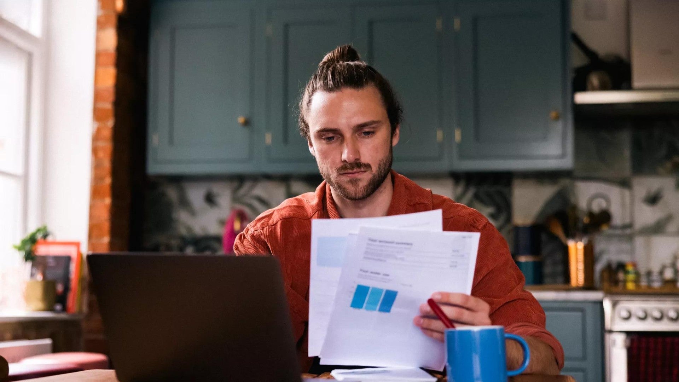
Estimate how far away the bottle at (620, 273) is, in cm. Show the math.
Endpoints: (620, 261), (620, 288)
Real size ~ 12.9 cm
Size in the image = 288 - 261 = 27 px
Focal length ~ 680 px
Distance from the camera = focal length * real size / size in the image = 680 * 12.9 / 27 = 324.9 cm
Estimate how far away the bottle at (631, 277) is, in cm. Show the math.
Endpoints: (631, 261), (631, 290)
Real size ~ 13.7 cm
Size in the image = 290 - 261 = 29 px
Distance from the camera = focal length * real size / size in the image = 680 * 13.7 / 29 = 321.2 cm
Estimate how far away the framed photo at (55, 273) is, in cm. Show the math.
Endpoints: (67, 241), (67, 312)
Real size ~ 31.5 cm
Size in the image = 312 - 241 = 71 px
Distance from the camera = focal length * real size / size in the image = 680 * 31.5 / 71 = 301.7 cm
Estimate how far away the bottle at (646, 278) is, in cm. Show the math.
Endpoints: (646, 270), (645, 288)
Real size ~ 9.1 cm
Size in the image = sqrt((646 - 645)**2 + (288 - 270)**2) = 18 px
Distance from the camera = focal length * real size / size in the image = 680 * 9.1 / 18 = 343.8 cm
